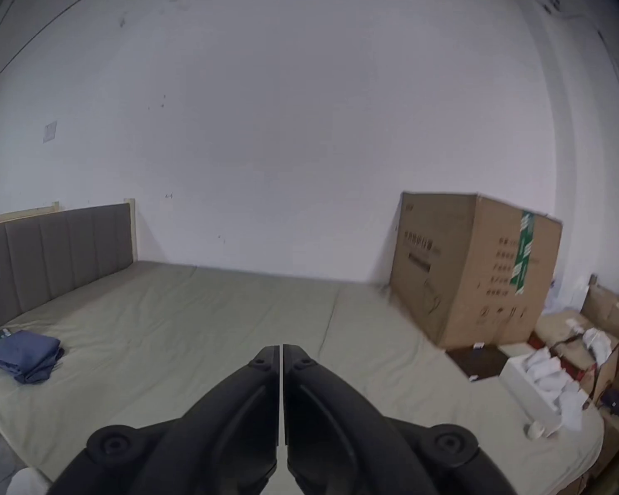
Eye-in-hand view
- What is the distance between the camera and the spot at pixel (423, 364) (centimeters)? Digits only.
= 58.9
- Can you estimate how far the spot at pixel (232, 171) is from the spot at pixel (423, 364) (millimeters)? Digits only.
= 1168
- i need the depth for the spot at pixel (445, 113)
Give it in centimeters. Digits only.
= 105.9
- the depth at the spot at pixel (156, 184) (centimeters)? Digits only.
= 113.1
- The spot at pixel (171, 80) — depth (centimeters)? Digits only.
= 99.7
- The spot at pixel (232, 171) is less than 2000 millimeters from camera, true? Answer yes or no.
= Yes.
